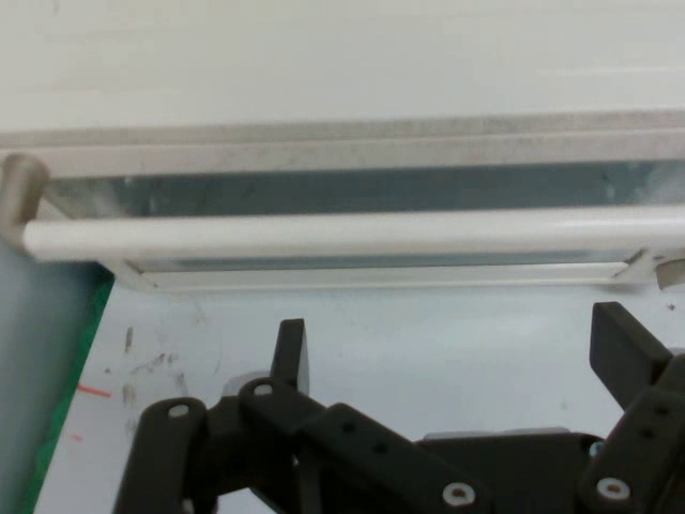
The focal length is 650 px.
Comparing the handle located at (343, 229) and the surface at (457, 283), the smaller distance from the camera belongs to the handle located at (343, 229).
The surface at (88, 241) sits 323 mm from the camera.
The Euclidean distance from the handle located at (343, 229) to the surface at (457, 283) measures 287 mm.
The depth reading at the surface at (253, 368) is 606 mm.
